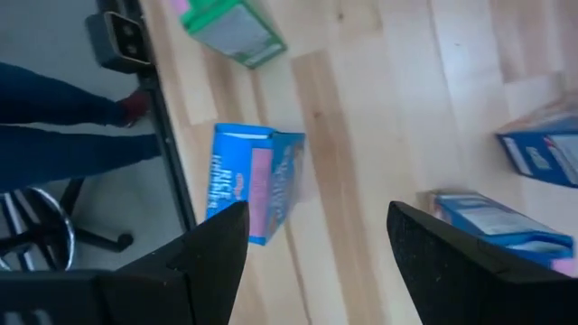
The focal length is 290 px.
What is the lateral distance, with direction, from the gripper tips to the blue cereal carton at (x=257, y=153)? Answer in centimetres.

left: 2.9 cm

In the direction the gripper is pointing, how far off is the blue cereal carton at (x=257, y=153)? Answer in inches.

2.4 in

